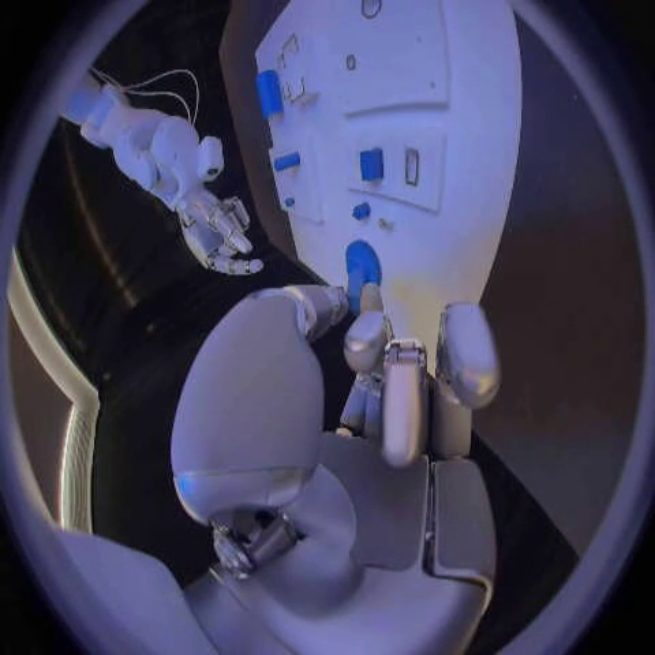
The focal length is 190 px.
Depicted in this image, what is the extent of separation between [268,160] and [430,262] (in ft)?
1.279

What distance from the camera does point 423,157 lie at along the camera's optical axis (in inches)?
4.25

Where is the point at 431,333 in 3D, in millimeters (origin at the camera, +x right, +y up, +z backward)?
(119, -5, -196)

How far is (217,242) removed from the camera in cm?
28.2

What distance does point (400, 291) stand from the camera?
8.35 inches

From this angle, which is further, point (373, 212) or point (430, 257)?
point (373, 212)

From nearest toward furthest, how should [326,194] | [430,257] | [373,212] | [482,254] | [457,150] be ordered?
[457,150]
[482,254]
[430,257]
[373,212]
[326,194]

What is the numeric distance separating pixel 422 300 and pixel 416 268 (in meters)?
0.032

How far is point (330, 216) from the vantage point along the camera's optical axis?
25.3 cm

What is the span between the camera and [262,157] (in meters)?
0.355

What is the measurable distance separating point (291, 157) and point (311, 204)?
6.9cm

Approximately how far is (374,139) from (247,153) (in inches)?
19.19

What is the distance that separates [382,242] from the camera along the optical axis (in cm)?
19.9

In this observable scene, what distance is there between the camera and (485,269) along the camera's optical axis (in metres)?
0.114

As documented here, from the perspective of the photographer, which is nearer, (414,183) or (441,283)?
(414,183)

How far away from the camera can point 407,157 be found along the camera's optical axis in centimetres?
11.8

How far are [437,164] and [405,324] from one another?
158 mm

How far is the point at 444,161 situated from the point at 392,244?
0.310 feet

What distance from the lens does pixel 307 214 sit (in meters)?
0.296

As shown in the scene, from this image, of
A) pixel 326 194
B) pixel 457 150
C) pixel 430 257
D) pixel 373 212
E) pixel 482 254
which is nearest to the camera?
pixel 457 150

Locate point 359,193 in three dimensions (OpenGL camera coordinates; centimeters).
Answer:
(3.4, 12.4, -18.8)

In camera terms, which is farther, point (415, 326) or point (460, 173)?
point (415, 326)

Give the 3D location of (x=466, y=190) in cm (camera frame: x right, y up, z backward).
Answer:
(9.9, 8.1, -9.8)
